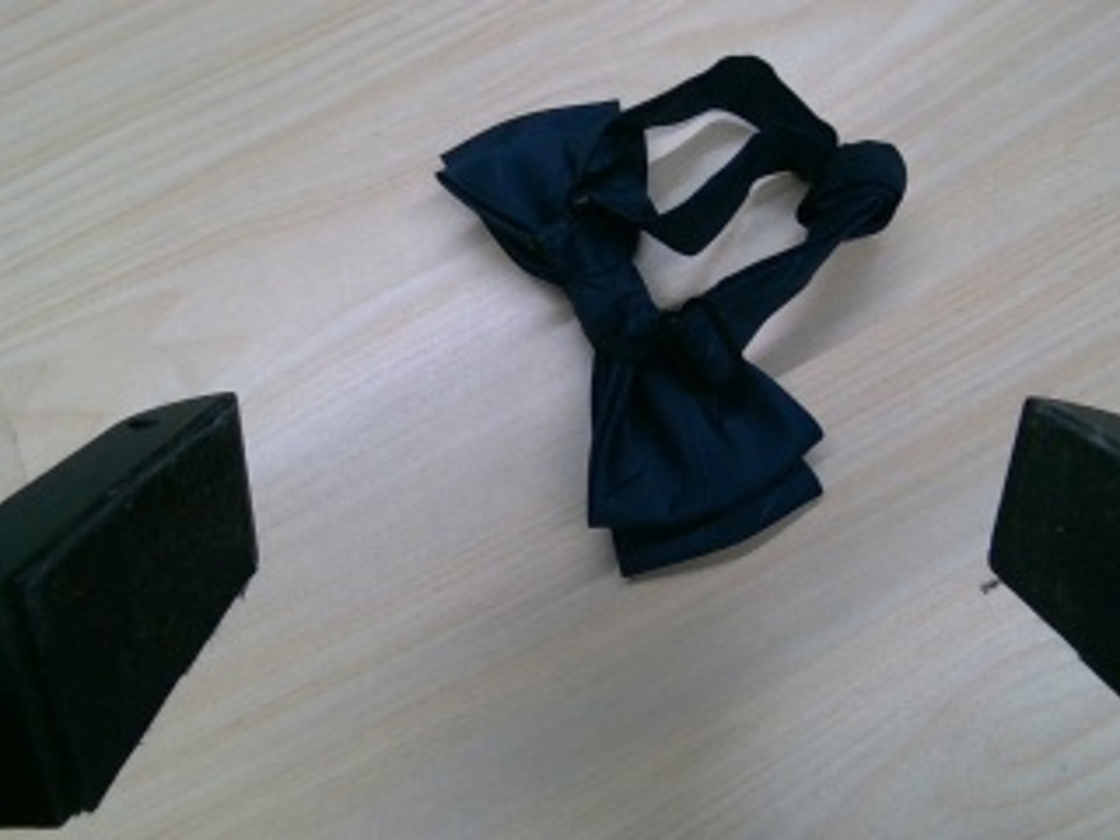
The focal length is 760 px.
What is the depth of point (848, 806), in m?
0.15
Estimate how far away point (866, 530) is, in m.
0.17
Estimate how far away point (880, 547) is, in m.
0.17
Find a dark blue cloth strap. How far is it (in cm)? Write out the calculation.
Pixel: (708, 435)
Endpoints: (643, 107), (813, 495)
Size in pixels = √((813 - 643)² + (495 - 107)²) = 424 px
Real size ≈ 9.7 cm
Depth = focal length × real size / size in pixels = 760 × 9.7 / 424 = 17.4 cm
